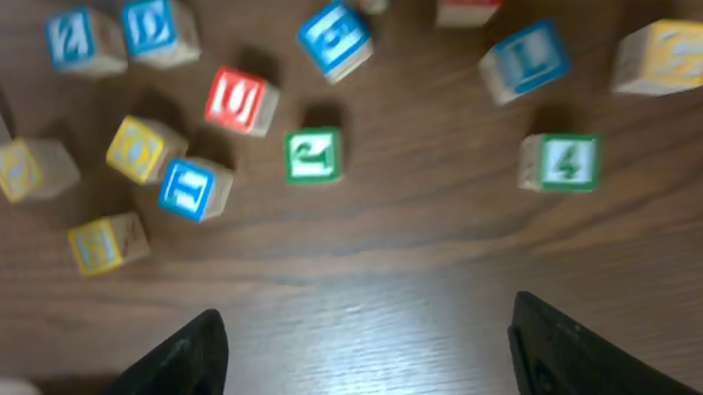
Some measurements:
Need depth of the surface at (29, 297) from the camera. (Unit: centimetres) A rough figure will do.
Roughly 29 cm from the viewpoint.
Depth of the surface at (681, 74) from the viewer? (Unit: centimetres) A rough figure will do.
The depth is 20 cm.
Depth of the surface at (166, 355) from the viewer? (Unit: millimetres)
Estimated at 72 mm.
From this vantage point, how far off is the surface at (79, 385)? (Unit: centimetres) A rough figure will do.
Depth: 29 cm.
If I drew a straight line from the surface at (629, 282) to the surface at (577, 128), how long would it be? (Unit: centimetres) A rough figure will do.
It comes to 10 cm.
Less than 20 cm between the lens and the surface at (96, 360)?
No.
